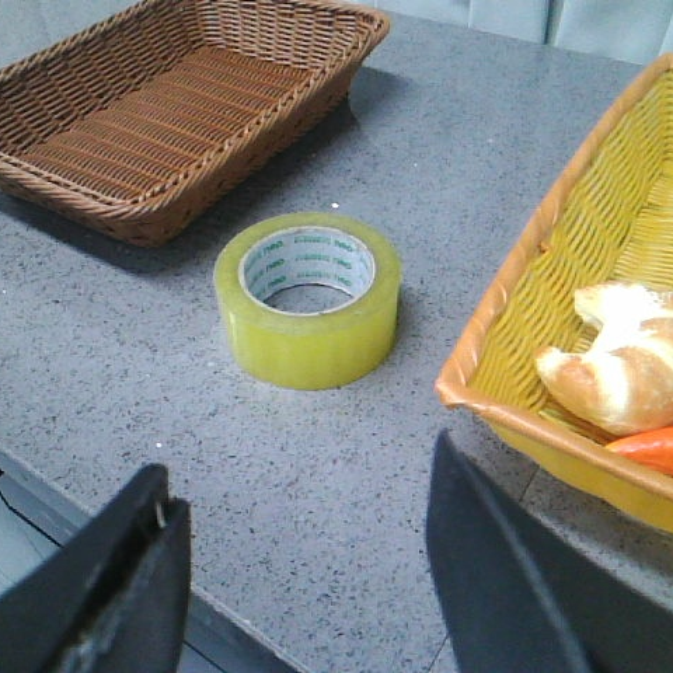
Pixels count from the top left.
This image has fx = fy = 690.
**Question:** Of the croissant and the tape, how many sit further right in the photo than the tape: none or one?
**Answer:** one

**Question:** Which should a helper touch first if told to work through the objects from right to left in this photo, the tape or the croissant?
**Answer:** the croissant

